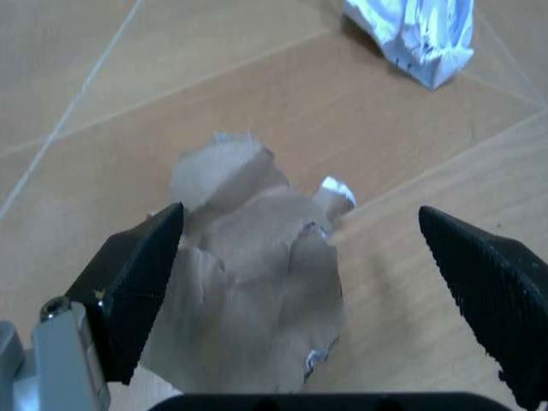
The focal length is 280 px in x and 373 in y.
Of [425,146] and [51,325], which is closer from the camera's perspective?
[51,325]

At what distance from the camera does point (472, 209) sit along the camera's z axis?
8.64 inches

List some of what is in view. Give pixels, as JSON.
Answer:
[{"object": "grey-brown paper wad", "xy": [257, 283]}]

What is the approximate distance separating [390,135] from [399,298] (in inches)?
4.10

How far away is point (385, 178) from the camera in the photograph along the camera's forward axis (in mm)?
226

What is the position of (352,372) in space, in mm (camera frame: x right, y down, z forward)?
(54, 83, 184)

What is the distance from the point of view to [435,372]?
0.605ft

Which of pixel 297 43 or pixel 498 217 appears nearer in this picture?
pixel 498 217

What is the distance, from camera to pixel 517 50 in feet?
0.88

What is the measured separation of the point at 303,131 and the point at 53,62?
0.23 meters

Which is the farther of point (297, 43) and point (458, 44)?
point (297, 43)

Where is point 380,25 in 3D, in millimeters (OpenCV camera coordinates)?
(97, -122, 245)

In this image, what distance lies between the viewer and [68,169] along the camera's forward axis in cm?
22.1

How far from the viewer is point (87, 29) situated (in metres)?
0.26

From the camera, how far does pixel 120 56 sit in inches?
10.05

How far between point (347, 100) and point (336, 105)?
1.1 centimetres

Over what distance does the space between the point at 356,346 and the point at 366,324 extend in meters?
0.01

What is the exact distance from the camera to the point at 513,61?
0.27 m
